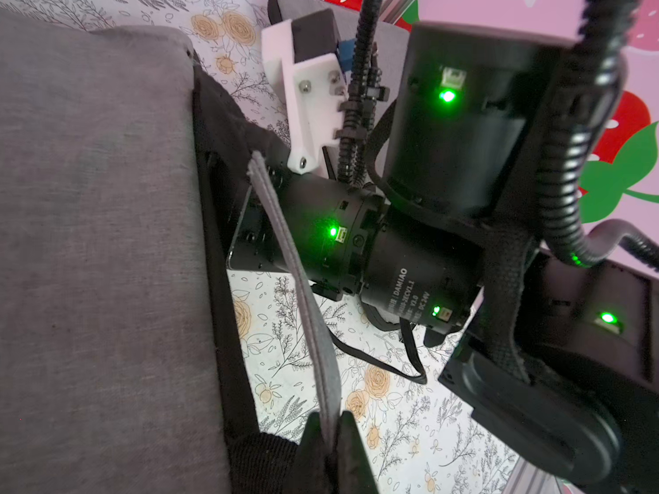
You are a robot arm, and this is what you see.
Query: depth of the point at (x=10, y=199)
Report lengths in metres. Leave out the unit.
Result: 0.094
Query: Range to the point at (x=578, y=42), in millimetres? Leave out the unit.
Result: 68
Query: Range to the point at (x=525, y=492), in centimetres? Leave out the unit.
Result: 44.1
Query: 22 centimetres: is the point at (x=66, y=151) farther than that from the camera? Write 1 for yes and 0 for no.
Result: 0
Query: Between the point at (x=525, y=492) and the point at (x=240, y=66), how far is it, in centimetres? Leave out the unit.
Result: 68.0
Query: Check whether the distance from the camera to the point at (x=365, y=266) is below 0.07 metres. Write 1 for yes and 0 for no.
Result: 0
